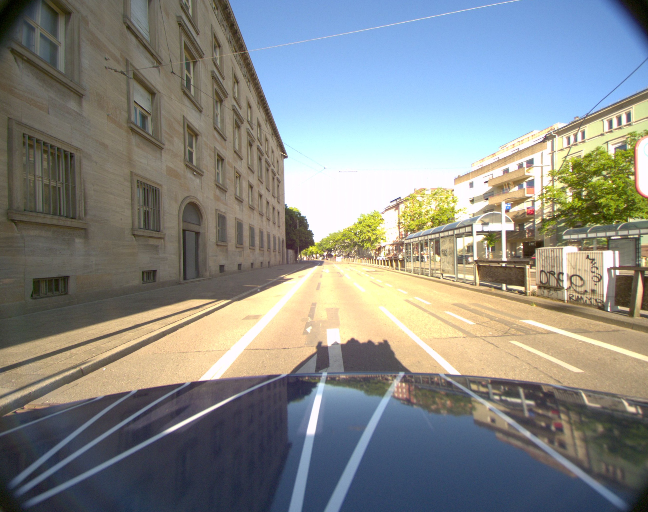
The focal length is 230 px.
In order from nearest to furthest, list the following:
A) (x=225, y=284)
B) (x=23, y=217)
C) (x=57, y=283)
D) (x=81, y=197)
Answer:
(x=23, y=217)
(x=57, y=283)
(x=81, y=197)
(x=225, y=284)

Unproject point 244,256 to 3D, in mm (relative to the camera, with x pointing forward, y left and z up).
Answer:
(20637, 7295, 162)

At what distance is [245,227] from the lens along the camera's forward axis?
69.2ft

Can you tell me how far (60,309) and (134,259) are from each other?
113 inches

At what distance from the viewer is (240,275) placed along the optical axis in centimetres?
1806

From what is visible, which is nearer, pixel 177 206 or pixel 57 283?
pixel 57 283

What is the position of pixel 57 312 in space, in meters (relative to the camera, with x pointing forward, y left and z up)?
(6.29, 7.40, -1.49)

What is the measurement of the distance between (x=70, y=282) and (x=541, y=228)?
1417 inches

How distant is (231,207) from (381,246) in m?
60.6

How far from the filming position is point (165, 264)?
10.5m

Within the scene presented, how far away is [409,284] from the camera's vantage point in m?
12.1

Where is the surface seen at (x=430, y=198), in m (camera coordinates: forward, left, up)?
(40.79, -18.85, 10.72)

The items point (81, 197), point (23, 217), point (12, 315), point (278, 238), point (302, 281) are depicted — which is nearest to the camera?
point (12, 315)

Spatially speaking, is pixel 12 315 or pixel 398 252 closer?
pixel 12 315

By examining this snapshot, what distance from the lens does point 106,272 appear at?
770cm

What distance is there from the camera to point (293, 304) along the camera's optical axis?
8.17 metres

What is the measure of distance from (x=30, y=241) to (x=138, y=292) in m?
3.66

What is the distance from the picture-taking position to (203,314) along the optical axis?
6.69 m

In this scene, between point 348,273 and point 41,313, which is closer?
point 41,313

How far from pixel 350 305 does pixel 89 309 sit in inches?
312

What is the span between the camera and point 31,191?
6008 mm

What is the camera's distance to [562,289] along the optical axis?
589 centimetres

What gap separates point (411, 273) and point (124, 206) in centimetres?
1648
